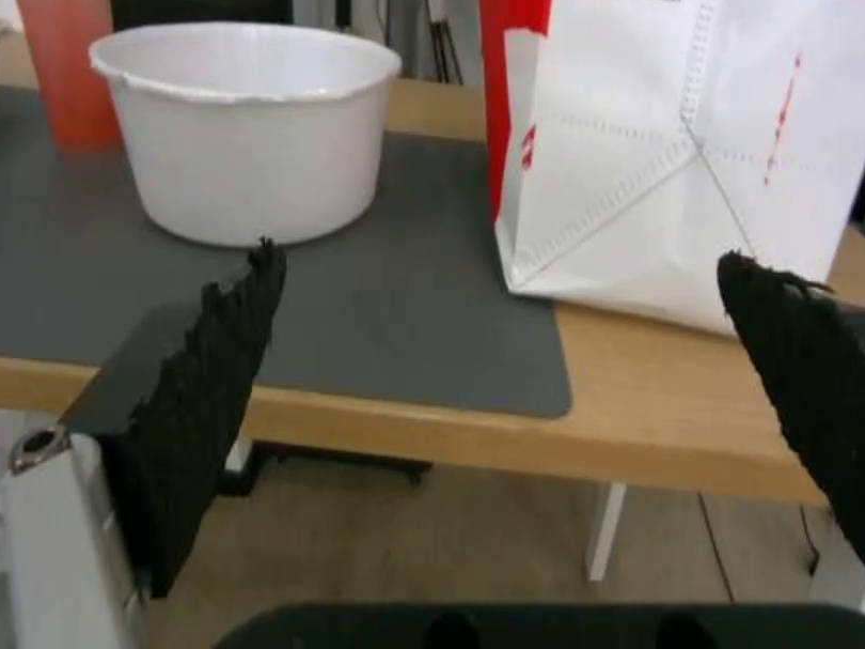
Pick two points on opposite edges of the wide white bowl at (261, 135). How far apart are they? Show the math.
Actual size ≈ 18.6 cm
Endpoints: (122, 135), (382, 135)
Size in pixels = 382 - 122 = 260 px
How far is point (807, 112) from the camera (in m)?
0.300
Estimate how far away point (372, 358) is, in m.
0.310
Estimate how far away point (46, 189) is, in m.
0.430
